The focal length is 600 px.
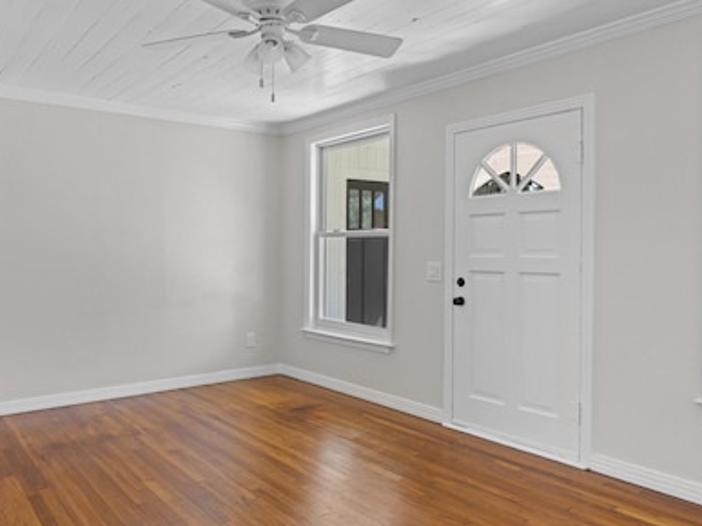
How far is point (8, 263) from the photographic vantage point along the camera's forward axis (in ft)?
13.9

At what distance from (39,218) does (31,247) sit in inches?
8.8

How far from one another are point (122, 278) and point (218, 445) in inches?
71.7

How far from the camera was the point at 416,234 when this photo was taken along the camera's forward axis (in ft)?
14.4

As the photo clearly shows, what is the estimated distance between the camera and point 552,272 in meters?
3.54

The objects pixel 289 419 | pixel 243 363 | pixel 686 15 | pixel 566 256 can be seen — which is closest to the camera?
pixel 686 15

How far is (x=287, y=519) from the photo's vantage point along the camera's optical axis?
2681mm

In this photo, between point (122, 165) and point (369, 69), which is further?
point (122, 165)

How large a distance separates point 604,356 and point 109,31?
10.4ft

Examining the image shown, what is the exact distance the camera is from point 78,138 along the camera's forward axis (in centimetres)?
454

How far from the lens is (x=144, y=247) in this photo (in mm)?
4885

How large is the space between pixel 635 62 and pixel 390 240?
2.05 meters

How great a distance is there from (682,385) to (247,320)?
3.64m

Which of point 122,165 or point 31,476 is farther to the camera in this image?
point 122,165

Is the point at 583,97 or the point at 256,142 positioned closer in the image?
the point at 583,97

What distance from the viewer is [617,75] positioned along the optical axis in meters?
3.22

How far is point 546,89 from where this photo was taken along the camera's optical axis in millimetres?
3543

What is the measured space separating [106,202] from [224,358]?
1728mm

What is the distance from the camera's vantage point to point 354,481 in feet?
10.3

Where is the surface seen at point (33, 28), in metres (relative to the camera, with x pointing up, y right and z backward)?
(1.25, -1.69, -3.07)

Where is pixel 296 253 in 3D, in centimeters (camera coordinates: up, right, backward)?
(10, -52, -559)

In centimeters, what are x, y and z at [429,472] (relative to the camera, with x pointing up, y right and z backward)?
(-113, 42, -328)

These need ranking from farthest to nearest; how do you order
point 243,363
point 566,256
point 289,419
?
point 243,363, point 289,419, point 566,256
